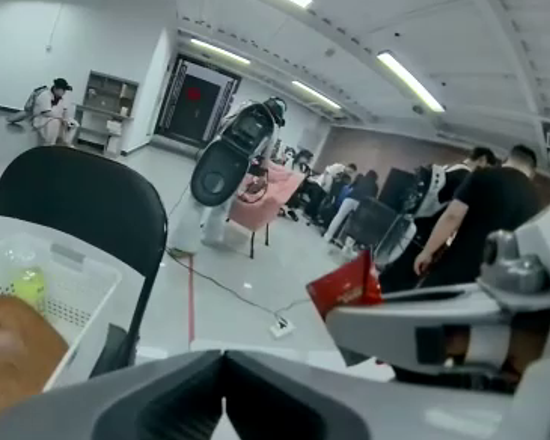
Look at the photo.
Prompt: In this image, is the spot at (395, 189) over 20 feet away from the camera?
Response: No

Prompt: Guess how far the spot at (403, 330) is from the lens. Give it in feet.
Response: 0.4

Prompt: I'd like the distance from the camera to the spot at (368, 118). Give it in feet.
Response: 17.8

